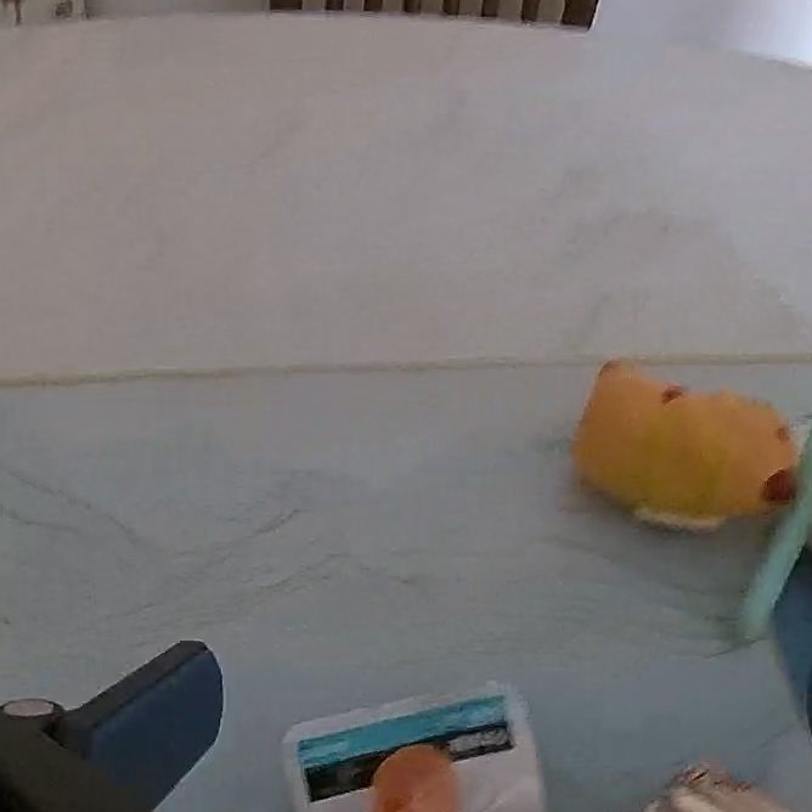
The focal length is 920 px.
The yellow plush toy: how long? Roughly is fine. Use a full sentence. Measured along its longest side, the yellow plush toy is about 0.08 m.
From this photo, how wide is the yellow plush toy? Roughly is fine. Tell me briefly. Width-wise, the yellow plush toy comes in at 0.05 m.
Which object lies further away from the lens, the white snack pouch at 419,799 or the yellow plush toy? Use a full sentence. Looking at the white snack pouch at 419,799 and the yellow plush toy, the one further back is the yellow plush toy.
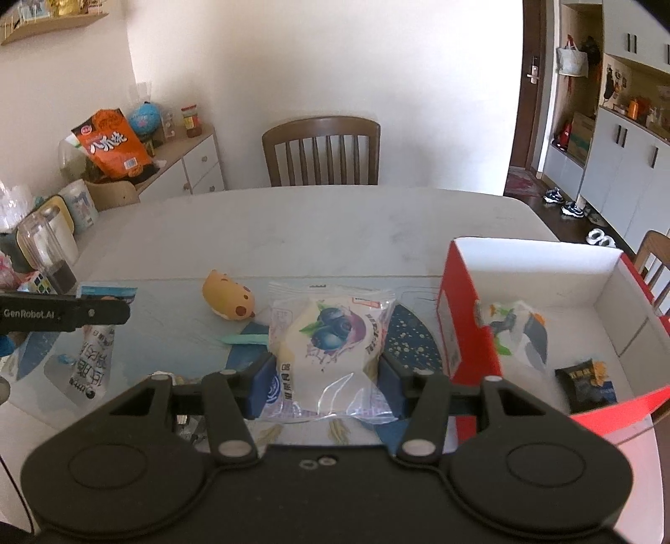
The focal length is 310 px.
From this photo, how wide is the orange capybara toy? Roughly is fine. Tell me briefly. Width-wise, the orange capybara toy comes in at 0.05 m.
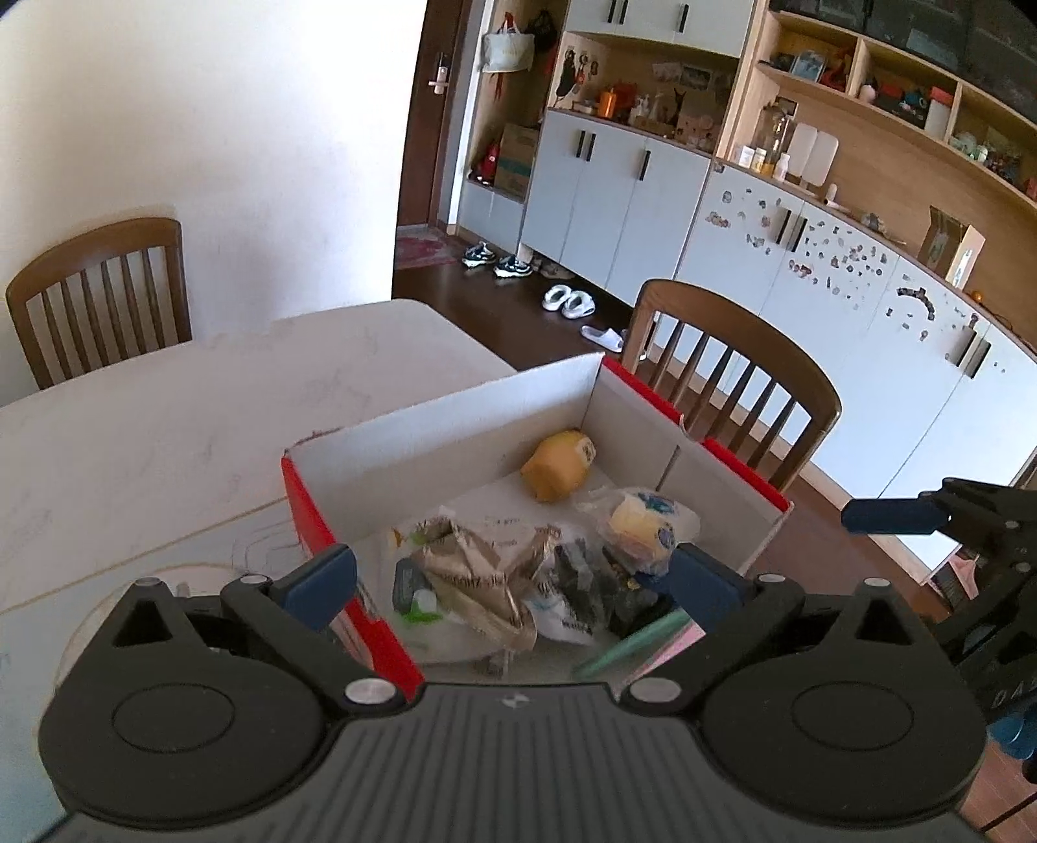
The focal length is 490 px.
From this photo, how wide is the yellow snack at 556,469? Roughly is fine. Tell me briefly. Width-wise, the yellow snack at 556,469 comes in at 0.06 m.
